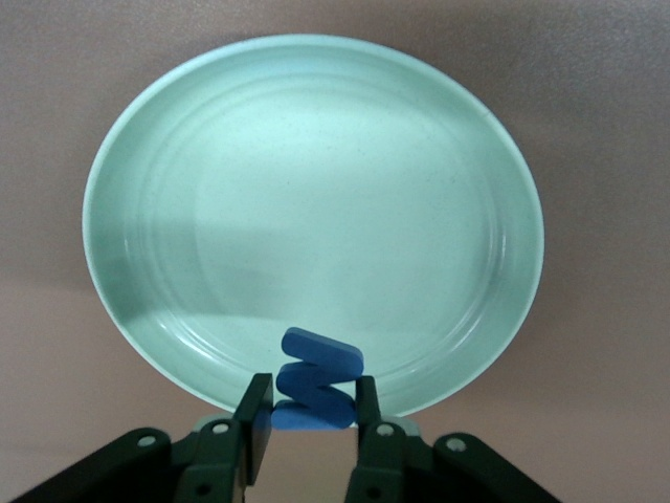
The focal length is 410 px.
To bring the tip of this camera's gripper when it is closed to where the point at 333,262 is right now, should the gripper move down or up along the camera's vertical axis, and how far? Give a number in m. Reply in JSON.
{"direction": "up", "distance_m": 0.059}

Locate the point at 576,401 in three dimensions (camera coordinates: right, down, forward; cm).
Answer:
(15.2, 9.3, 25.7)

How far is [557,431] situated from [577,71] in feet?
0.752

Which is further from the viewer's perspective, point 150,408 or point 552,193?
point 150,408

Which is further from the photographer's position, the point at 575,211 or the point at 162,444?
the point at 575,211

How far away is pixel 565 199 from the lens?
0.187m

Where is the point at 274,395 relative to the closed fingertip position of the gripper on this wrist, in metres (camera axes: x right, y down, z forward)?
(-0.017, -0.003, 0.008)

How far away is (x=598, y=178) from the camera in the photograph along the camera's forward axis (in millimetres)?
181

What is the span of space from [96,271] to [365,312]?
0.130 meters

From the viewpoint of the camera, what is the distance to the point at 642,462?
288mm

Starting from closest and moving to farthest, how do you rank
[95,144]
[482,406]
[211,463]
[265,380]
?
1. [211,463]
2. [265,380]
3. [95,144]
4. [482,406]

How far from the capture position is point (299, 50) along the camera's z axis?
13.8cm

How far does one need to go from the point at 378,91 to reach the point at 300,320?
123 millimetres

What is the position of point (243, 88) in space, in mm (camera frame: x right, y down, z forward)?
(-37, -65, 157)

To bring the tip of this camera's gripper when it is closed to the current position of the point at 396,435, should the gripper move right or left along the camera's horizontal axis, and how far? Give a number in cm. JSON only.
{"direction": "right", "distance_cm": 2.7}

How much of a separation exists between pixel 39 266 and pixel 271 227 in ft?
0.424

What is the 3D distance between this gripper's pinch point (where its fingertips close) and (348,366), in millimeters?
32

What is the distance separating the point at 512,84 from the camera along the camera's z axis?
162mm

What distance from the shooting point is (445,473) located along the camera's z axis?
104 millimetres

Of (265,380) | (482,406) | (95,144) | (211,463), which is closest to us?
(211,463)

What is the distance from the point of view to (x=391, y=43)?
15.6 centimetres

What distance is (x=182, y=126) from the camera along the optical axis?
0.165m

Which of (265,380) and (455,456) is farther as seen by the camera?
(265,380)

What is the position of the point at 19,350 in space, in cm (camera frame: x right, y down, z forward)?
(-19.4, 5.8, 24.5)

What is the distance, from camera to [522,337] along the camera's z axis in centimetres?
23.0

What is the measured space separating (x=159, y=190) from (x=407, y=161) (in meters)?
0.111
